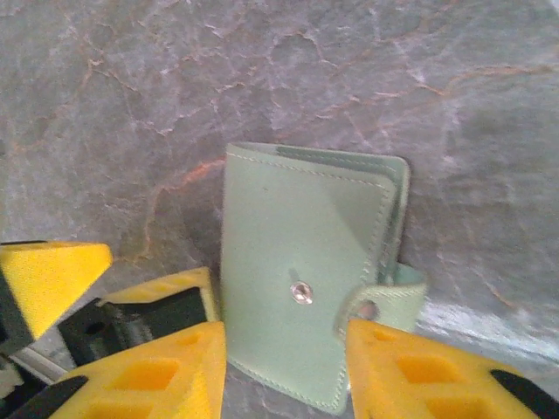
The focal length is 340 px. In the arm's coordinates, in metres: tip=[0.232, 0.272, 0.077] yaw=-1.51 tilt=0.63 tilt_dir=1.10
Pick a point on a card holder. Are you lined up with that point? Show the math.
Card holder: pixel (306, 288)
Spot straight below the gripper: (351, 278)
Gap right in the picture ≈ -0.019 m
Gap up in the picture ≈ -0.007 m
Picture right, in the arm's axes = (cos(yaw), sin(yaw)) = (cos(-1.51), sin(-1.51)) = (0.061, -0.998)
Picture up, in the arm's axes = (-sin(yaw), cos(yaw)) = (0.998, 0.061)
Move = gap right · picture right + gap up · picture up = -0.019 · (0.061, -0.998) + (-0.007) · (0.998, 0.061) = (-0.008, 0.019) m
New position = tip + move = (0.232, 0.272) + (-0.008, 0.019) = (0.224, 0.291) m
Distance to move = √((-0.008)² + 0.019²) = 0.021 m
Lined up (within 0.02 m)? 0.021 ≥ 0.02, so no
